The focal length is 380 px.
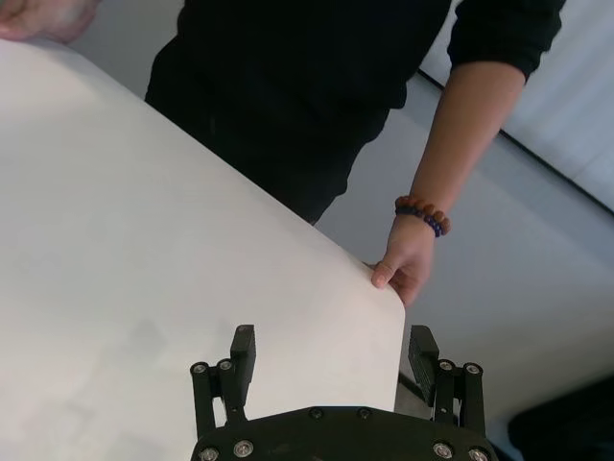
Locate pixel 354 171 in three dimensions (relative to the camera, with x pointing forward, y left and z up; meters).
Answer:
(1.374, -0.172, 0.221)

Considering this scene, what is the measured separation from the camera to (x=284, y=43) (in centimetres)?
45.8

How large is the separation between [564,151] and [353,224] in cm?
70.5

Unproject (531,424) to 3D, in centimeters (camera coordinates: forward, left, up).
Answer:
(135.7, -81.1, -69.3)

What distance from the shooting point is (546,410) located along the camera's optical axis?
132.9 centimetres

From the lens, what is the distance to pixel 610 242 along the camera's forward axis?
3.779ft

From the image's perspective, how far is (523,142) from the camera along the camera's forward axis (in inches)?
45.08

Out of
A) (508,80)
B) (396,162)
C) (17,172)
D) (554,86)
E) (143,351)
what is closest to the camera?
(143,351)

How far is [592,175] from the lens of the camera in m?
1.101

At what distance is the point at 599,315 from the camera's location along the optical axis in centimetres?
121.7

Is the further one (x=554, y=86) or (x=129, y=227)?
(x=554, y=86)

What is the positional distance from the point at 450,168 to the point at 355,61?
0.175 meters

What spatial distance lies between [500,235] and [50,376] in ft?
4.252

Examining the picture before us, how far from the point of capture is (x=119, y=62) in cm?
151.2

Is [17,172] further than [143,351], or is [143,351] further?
[17,172]

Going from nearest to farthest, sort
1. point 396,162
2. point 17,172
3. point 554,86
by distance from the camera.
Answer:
1. point 17,172
2. point 554,86
3. point 396,162

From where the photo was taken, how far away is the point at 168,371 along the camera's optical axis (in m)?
0.239

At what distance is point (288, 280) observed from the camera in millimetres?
378

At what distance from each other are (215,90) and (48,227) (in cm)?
31.8

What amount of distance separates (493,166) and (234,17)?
1.020 m

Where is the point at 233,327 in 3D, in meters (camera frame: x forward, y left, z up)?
(0.294, 0.057, -0.074)

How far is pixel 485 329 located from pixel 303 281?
3.895 feet

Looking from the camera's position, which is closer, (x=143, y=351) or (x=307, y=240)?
(x=143, y=351)
